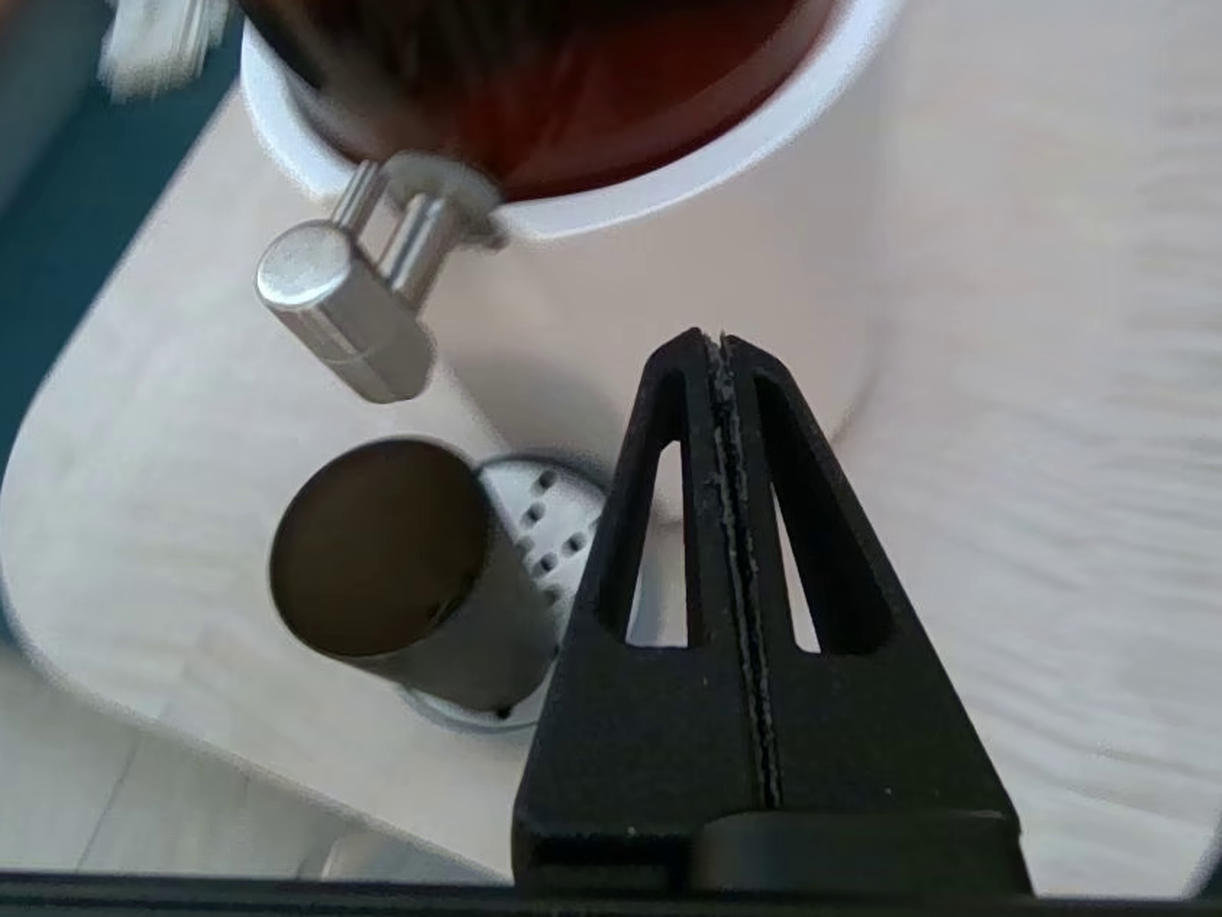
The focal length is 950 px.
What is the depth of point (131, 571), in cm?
50.0
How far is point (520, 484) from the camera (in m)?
0.42
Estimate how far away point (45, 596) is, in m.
0.51
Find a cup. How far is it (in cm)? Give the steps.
Pixel: (381, 528)
Endpoints: (384, 677), (464, 459)
Span in pixels = √((464 − 384)² + (677 − 459)²) = 232 px
Actual span ≈ 7.3 cm
Depth = focal length × actual span / span in pixels = 950 × 7.3 / 232 = 29.9 cm
